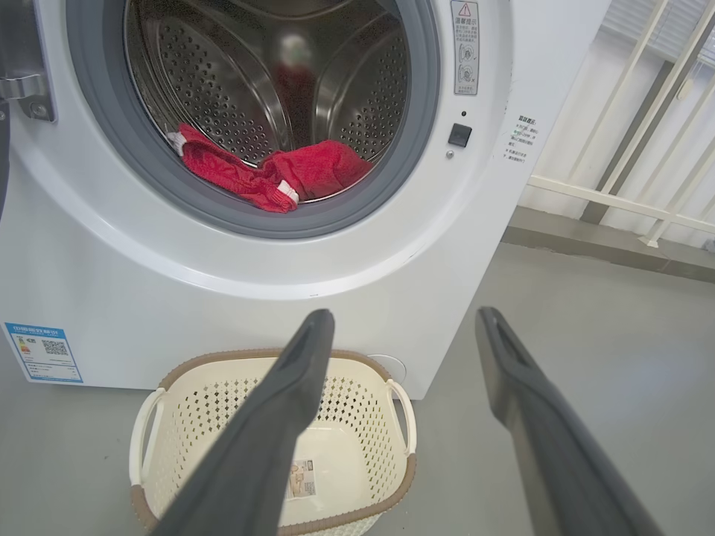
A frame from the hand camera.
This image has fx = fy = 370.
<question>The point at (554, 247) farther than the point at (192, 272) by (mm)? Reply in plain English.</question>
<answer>How much farther the point at (554, 247) is than the point at (192, 272) from the camera: 821 mm.</answer>
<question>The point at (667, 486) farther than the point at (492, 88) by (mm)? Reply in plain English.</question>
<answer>How much farther the point at (667, 486) is than the point at (492, 88) from the camera: 217 mm.</answer>
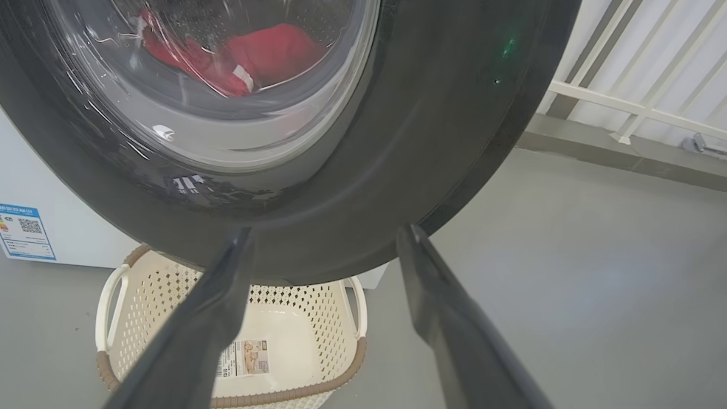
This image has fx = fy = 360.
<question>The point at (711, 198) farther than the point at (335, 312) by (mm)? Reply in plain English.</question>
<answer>How much farther the point at (711, 198) is than the point at (335, 312) from the camera: 905 mm.</answer>
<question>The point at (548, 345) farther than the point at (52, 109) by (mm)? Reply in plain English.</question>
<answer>How much farther the point at (548, 345) is than the point at (52, 109) from the camera: 390 mm.</answer>
